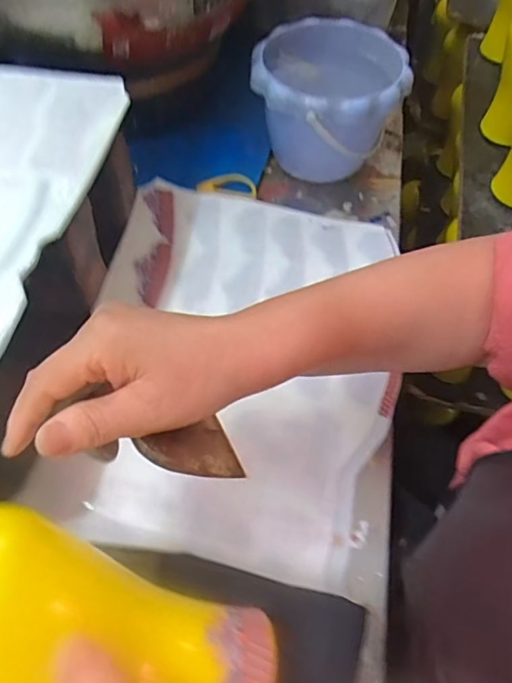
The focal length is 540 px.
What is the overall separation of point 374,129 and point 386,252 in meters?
0.120

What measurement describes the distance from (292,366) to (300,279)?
0.257 m

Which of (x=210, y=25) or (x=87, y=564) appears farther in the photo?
(x=210, y=25)

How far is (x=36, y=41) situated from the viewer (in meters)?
0.497

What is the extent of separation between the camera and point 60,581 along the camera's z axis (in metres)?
0.244

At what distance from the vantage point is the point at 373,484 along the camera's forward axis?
418 mm

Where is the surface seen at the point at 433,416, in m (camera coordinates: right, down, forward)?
(0.283, 0.121, 0.853)

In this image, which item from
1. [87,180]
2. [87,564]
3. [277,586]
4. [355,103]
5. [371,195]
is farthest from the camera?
[371,195]

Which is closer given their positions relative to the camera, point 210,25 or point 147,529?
point 147,529

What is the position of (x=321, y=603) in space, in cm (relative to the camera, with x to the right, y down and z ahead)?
(4.6, 18.5, 37.1)

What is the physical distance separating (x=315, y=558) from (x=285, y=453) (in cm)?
8.1

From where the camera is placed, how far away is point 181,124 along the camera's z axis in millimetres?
663

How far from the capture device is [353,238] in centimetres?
56.8

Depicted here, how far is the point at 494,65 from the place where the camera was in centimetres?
92.0

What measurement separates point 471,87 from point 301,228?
0.499 metres

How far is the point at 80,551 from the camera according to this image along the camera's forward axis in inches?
10.32

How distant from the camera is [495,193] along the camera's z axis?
0.719 m

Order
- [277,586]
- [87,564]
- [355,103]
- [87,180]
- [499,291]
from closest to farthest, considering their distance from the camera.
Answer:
[87,564] → [499,291] → [277,586] → [87,180] → [355,103]

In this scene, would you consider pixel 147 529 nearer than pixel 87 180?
Yes

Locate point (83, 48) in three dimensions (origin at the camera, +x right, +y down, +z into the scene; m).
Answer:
(-0.154, -0.261, 0.490)

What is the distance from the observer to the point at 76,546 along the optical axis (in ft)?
0.861

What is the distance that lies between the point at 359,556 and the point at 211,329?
216 mm

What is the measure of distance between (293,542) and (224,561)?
52 millimetres
